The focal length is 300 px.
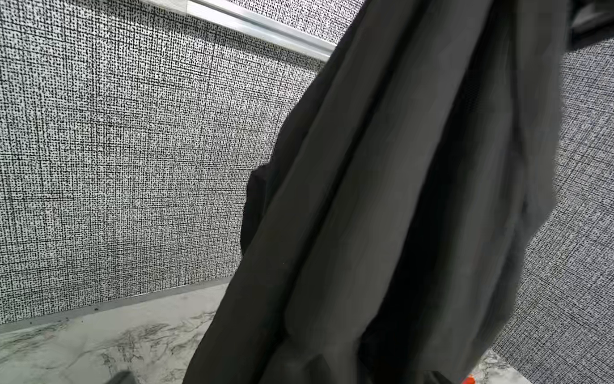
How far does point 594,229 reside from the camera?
678 mm

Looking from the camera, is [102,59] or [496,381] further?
[496,381]

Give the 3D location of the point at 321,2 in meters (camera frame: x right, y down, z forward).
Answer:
(0.022, -0.308, 0.555)

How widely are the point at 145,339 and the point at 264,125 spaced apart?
0.419 meters

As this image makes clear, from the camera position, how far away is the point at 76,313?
458 millimetres

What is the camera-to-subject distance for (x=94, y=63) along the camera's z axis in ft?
1.270

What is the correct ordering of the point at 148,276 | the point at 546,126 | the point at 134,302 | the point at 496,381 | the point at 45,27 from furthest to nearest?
the point at 496,381 > the point at 148,276 > the point at 134,302 > the point at 45,27 > the point at 546,126

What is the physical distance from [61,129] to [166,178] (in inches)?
6.50

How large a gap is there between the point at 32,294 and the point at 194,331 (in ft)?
0.869

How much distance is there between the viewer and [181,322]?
0.505m

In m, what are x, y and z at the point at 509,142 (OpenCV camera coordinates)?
(0.071, -0.016, 0.117)

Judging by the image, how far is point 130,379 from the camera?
0.082 metres

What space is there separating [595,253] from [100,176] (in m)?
0.956

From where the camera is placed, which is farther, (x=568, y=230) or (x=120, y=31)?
(x=568, y=230)

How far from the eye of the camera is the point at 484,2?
0.103 m

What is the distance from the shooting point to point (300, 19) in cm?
54.4

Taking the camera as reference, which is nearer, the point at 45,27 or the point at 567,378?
the point at 45,27

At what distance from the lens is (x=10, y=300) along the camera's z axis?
1.353ft

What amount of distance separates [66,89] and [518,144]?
488 millimetres

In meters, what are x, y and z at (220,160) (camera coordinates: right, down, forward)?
(-0.169, -0.055, 0.568)

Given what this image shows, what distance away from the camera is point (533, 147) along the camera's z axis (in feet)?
0.385

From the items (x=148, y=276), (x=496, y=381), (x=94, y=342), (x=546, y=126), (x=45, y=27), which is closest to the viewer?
(x=546, y=126)

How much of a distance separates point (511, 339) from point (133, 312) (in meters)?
0.872
